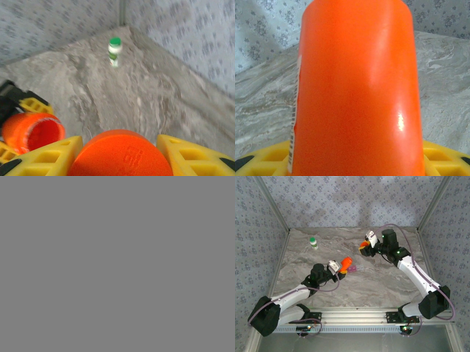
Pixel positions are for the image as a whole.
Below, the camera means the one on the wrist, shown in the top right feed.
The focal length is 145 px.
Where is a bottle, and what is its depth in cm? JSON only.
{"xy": [356, 88], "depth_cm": 4.8}
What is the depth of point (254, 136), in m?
0.287
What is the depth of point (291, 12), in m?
0.544
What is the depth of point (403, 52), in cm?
5.6
